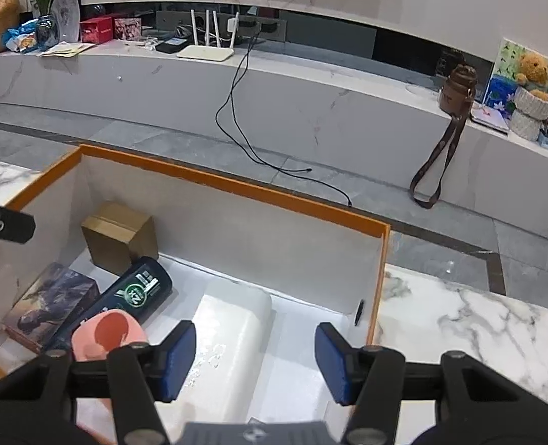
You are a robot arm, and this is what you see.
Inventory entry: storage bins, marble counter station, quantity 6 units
What is the direct line distance between the dark green shampoo bottle located at [134, 291] and the pink cup located at [109, 337]?
7.2 centimeters

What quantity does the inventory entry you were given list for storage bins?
The entry lists 6 units.

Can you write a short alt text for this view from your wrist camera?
A black gripper hovers over an open bin holding several small household items.

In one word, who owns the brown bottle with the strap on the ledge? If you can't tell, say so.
Unknown

What is the distance between the camera and the spot at [49, 148]?
130.0 centimeters

Which one is farther, camera-wise: the spot at [13, 57] or the dark green shampoo bottle located at [134, 291]?
the spot at [13, 57]

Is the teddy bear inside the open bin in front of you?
No, it isn't.

So how far away from us is the long white box located at [235, 345] in this picture?
27.7 centimeters

